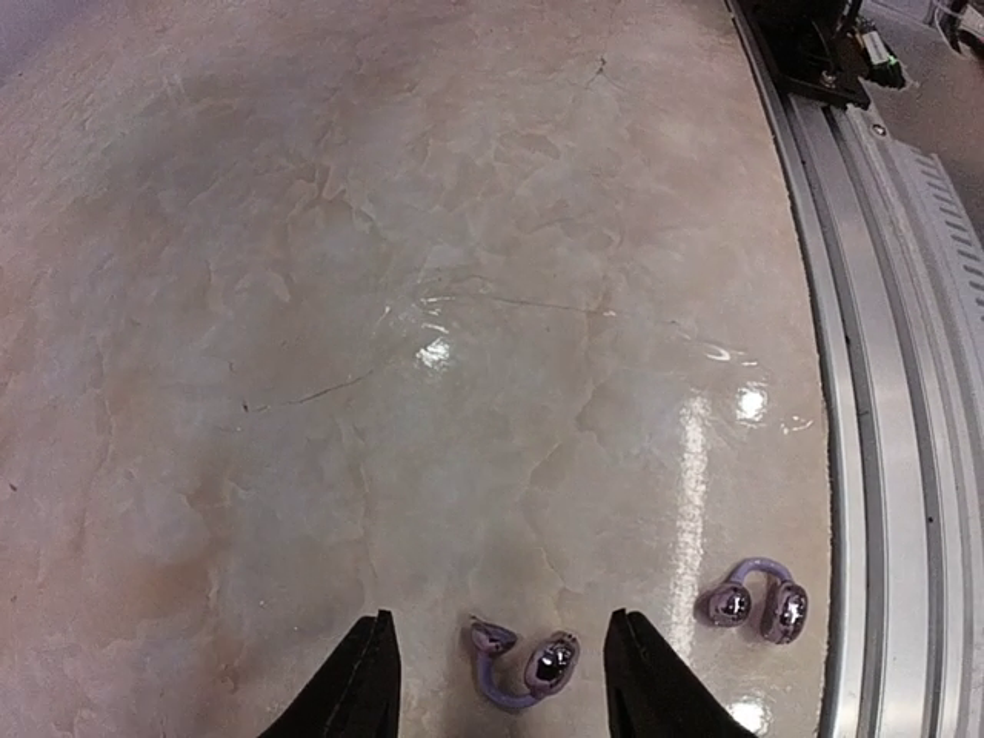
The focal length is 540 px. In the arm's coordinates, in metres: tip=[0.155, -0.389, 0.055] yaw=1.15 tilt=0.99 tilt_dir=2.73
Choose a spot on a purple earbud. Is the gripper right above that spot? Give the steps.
Purple earbud: at (548, 672)
Where the gripper would land: (503, 645)
Error right in the image: about 0.012 m
Error up in the image: about -0.009 m
Image right, in the arm's axes = (cos(yaw), sin(yaw)) = (cos(1.15), sin(1.15)) = (0.408, 0.913)
Image up, in the arm's axes = (-sin(yaw), cos(yaw)) = (-0.913, 0.408)
Move = error right * image right + error up * image up = 0.012 * (0.408, 0.913) + (-0.009) * (-0.913, 0.408) = (0.013, 0.007) m
Goal = tip + move = (0.155, -0.389) + (0.013, 0.007) = (0.168, -0.382) m
Length of the move = sqrt(0.013^2 + 0.007^2) = 0.015 m
Lined up (within 0.02 m)? 0.015 < 0.02, so yes
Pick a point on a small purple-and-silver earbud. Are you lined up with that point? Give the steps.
Small purple-and-silver earbud: at (729, 600)
Where the gripper would land: (503, 645)
Error right in the image: about 0.063 m
Error up in the image: about 0.006 m
Image right, in the arm's axes = (cos(yaw), sin(yaw)) = (cos(1.15), sin(1.15)) = (0.408, 0.913)
Image up, in the arm's axes = (-sin(yaw), cos(yaw)) = (-0.913, 0.408)
Move = error right * image right + error up * image up = 0.063 * (0.408, 0.913) + 0.006 * (-0.913, 0.408) = (0.020, 0.060) m
Goal = tip + move = (0.155, -0.389) + (0.020, 0.060) = (0.175, -0.329) m
Length of the move = sqrt(0.020^2 + 0.060^2) = 0.063 m
Lined up (within 0.02 m)? 0.063 >= 0.02, so no
